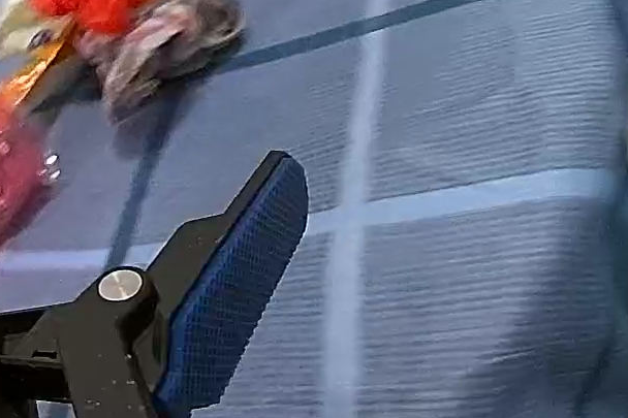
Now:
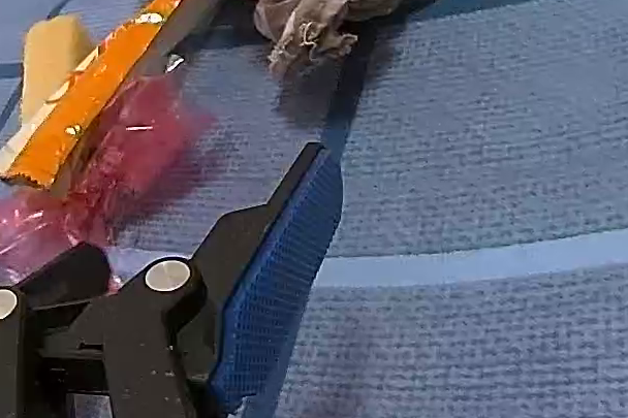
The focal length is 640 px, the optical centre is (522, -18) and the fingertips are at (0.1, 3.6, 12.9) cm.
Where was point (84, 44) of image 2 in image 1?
out of view
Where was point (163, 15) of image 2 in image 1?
[33, 77]
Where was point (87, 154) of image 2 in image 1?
out of view
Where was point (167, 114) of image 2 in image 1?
[33, 152]
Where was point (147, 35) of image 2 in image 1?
[20, 92]
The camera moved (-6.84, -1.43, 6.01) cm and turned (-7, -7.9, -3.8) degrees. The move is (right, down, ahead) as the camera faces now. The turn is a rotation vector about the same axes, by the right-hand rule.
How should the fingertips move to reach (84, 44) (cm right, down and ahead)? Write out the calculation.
In image 1: out of view, so can't triangulate
Depth ≈ 22.8 cm
Right of the camera ≈ -18.9 cm
Down from the camera ≈ 2.7 cm
From the fingertips = (right, down, depth) - fingertips = (-18.9, 2.7, 22.8) - (0.1, 3.6, 12.9) = (-19.0, -0.9, 9.9) cm
Between the fingers? no
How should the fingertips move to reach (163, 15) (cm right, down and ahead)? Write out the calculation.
In image 1: (33, 77)
Lens distortion: too large to triangulate
Depth ≈ 22.4 cm
Right of the camera ≈ -14.2 cm
Down from the camera ≈ 1.3 cm
From the fingertips = (right, down, depth) - fingertips = (-14.2, 1.3, 22.4) - (0.1, 3.6, 12.9) = (-14.3, -2.3, 9.5) cm
Between the fingers? no
